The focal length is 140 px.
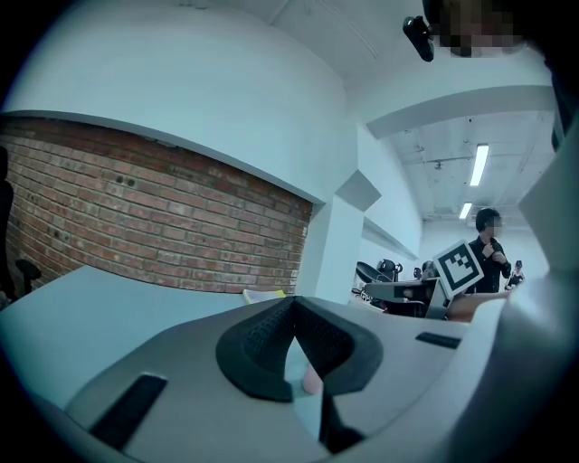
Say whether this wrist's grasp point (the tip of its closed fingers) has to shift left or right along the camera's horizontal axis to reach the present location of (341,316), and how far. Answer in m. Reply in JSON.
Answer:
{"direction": "right", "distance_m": 0.022}

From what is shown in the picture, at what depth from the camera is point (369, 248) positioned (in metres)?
1.541

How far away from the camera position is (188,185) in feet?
1.817

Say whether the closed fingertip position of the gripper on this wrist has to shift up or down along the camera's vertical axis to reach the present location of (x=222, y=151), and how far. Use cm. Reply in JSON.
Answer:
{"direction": "up", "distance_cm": 40.0}

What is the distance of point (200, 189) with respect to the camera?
587mm

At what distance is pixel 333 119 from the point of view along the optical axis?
92.8cm

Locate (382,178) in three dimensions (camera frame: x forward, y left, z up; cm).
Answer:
(94.2, -72.5, 41.2)

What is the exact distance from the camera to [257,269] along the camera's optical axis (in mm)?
774

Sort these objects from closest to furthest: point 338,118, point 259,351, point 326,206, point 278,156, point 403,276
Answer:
1. point 259,351
2. point 278,156
3. point 326,206
4. point 338,118
5. point 403,276

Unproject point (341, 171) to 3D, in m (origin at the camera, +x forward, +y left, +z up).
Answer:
(0.829, -0.326, 0.385)

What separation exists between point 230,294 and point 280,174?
704mm

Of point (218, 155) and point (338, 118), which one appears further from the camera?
point (338, 118)

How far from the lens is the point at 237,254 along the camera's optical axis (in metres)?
0.706

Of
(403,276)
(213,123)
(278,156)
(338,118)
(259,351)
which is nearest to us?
(259,351)

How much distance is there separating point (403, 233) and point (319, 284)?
2.177 m

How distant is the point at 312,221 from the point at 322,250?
0.760 feet

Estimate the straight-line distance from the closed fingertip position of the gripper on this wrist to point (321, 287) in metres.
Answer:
0.791

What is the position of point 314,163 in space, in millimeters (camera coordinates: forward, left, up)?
(816, -144, 427)

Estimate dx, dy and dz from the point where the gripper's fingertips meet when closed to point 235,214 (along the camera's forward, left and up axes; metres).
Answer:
(0.585, 0.307, 0.134)

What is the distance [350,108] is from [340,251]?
1.348 m

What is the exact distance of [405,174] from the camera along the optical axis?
2245mm

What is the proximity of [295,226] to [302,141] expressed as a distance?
0.551m

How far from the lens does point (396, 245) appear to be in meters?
2.061

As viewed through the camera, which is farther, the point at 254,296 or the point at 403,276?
the point at 403,276

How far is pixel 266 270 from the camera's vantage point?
0.806 meters

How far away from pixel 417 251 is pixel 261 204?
453.2 centimetres

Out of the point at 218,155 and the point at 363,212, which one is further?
the point at 363,212
